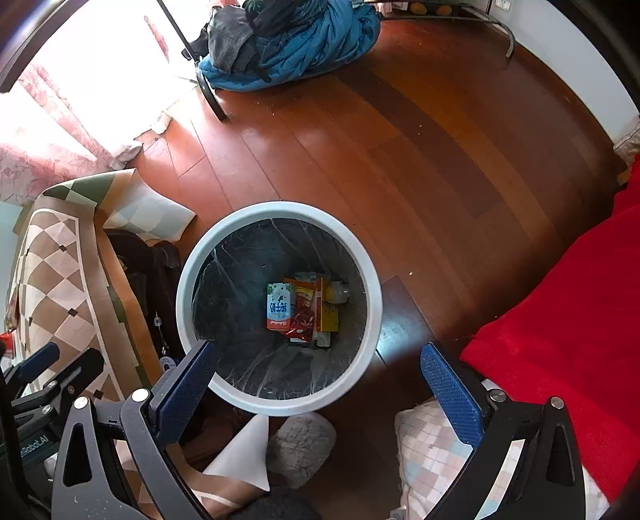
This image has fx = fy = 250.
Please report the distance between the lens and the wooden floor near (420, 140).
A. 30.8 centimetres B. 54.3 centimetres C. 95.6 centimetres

B

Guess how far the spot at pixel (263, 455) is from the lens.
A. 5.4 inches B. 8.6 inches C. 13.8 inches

C

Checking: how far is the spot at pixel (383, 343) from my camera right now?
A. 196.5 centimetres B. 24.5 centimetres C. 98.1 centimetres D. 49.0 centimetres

D

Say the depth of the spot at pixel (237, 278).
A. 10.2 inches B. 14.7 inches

B

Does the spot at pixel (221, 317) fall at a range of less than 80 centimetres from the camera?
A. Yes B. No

A

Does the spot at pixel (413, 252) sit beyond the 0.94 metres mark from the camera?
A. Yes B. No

B

